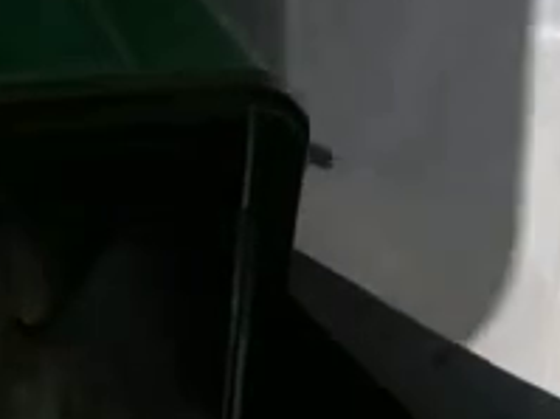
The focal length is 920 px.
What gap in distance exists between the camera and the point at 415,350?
0.082 metres

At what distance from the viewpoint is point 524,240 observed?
29.7 centimetres

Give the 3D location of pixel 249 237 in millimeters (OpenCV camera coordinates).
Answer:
(-3, 2, 86)

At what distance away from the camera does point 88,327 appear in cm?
8.5

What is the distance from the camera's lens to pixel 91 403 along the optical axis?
0.088m

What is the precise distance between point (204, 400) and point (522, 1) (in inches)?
8.25

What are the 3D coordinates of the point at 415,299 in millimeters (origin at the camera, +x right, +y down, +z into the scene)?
(37, 25, 287)

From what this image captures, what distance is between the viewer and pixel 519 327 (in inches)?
12.02

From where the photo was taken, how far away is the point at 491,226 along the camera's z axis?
0.291 m

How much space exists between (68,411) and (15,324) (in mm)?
11

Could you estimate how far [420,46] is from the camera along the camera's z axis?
10.40 inches

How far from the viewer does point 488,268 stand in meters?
0.295

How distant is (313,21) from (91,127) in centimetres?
17.9

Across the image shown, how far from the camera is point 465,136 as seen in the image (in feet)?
0.913

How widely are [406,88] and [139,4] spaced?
182 mm

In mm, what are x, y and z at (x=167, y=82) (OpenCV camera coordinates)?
(-10, -11, 78)
